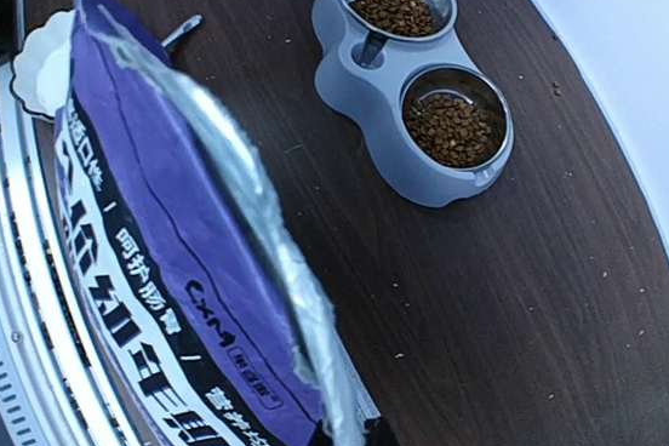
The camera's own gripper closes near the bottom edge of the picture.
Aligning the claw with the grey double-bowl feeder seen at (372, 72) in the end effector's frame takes 2.1 centimetres right and 6.0 centimetres up.
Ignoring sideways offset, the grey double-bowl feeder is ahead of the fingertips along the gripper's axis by 33.6 centimetres.
